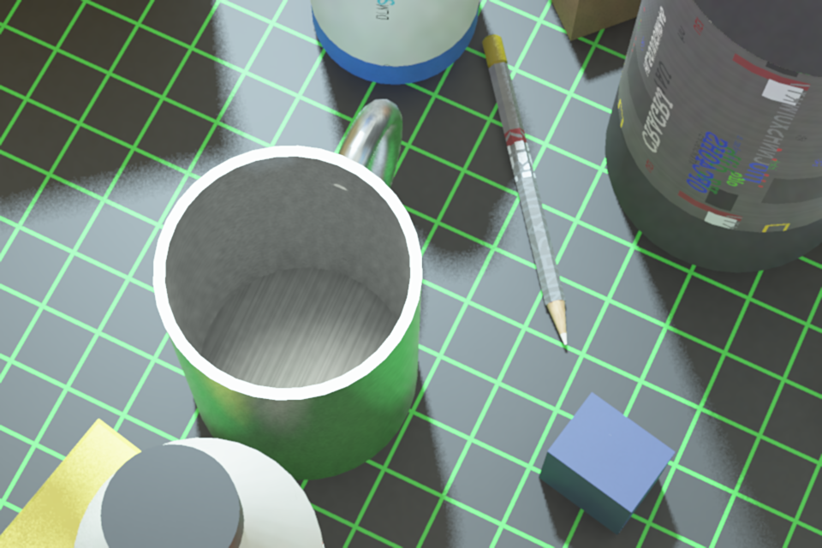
Looking through the camera, the block located at (x=604, y=463) is about 0.56 meters away.
Looking through the camera, the spot at (x=5, y=361) is about 0.61 meters away.
The mug located at (x=298, y=298) lies at roughly 0.61 meters from the camera.
Depth comparison of the spot at (x=371, y=138) and the pencil located at (x=526, y=181): the farther is the pencil located at (x=526, y=181).
From where the picture was taken, the spot at (x=245, y=439) is about 0.56 meters away.
A straight line from the mug located at (x=298, y=298) to the block located at (x=604, y=463) would be 0.12 meters long.
